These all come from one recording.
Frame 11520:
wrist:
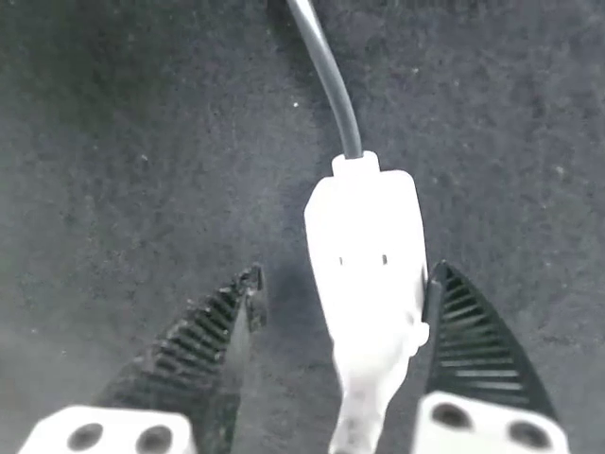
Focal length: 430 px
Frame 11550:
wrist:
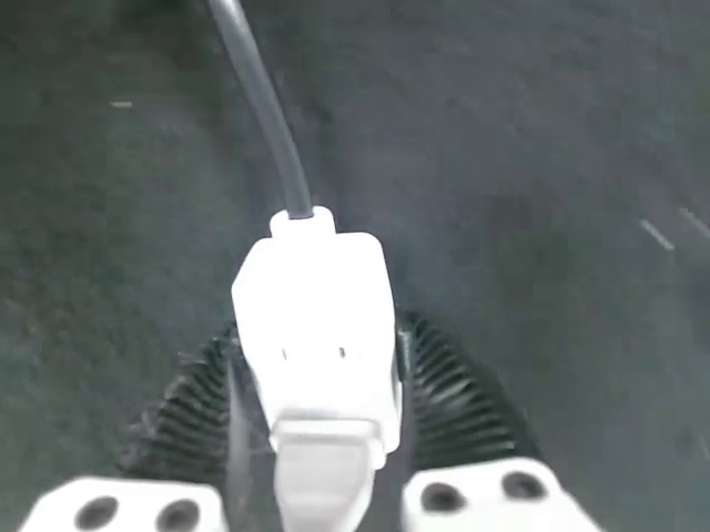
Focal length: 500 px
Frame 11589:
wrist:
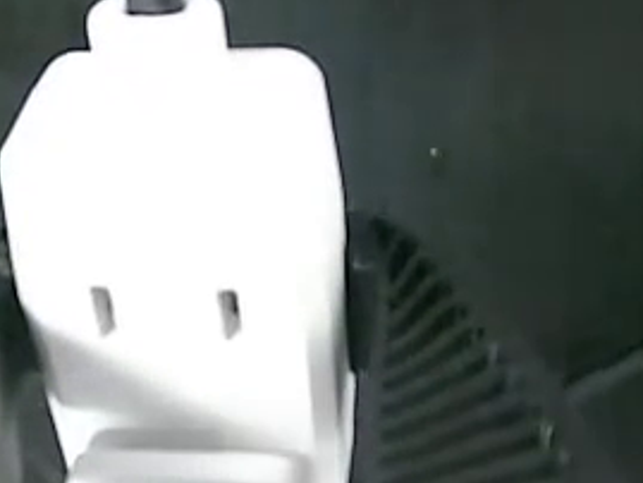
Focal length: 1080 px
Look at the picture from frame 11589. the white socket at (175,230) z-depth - 10.9cm
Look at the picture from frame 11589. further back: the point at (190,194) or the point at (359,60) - the point at (359,60)
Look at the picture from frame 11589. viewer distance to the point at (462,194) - 19.7cm
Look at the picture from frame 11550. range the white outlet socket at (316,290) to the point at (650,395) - 11.2cm
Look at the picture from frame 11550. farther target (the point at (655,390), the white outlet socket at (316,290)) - the point at (655,390)
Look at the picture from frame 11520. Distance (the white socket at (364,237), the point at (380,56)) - 4.8cm
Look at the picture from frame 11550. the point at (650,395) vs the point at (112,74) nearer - the point at (112,74)
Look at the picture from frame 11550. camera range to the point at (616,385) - 14.9cm
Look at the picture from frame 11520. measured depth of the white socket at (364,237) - 11.5cm
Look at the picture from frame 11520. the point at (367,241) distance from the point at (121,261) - 9.5cm
